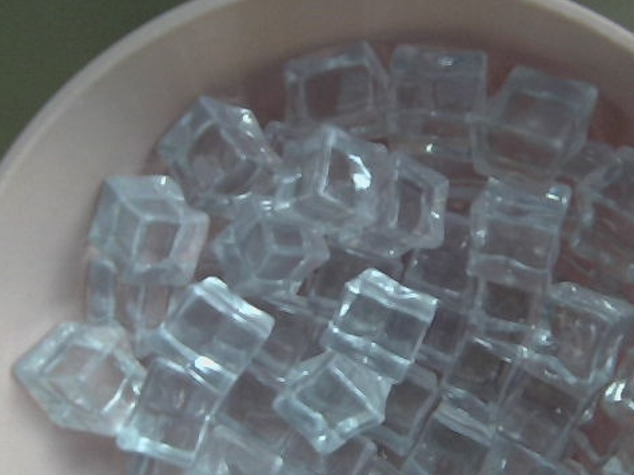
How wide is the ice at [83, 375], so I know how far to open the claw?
2.7 cm
